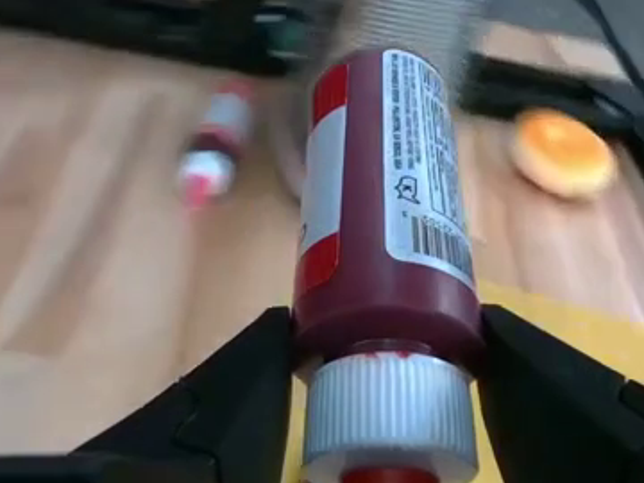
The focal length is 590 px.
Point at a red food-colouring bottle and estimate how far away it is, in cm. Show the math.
Location: (389, 344)
Edges: (294, 312), (476, 301)
Apparent size = √((476 − 294)² + (312 − 301)²) = 182 px
True size ≈ 3.0 cm
Depth = focal length × true size ÷ apparent size = 590 × 3.0 ÷ 182 = 9.7 cm
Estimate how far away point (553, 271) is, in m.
0.41
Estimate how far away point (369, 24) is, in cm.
30.9
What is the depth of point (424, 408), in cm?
8.3
